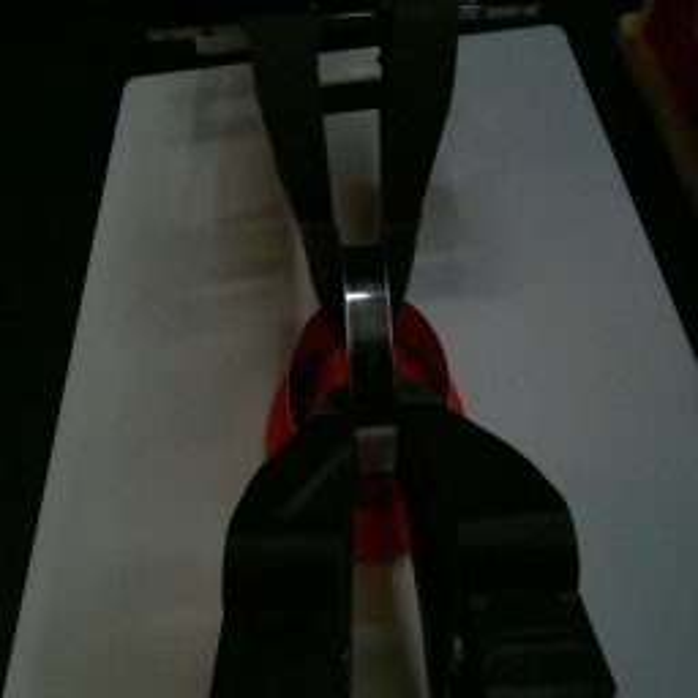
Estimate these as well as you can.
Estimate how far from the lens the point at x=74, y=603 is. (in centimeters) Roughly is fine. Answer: 16
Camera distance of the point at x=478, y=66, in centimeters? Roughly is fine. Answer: 26
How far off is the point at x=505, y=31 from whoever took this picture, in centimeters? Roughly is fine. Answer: 28
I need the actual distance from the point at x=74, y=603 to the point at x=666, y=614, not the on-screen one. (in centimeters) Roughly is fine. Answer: 22
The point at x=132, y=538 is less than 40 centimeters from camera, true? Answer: Yep
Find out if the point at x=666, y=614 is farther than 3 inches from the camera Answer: Yep
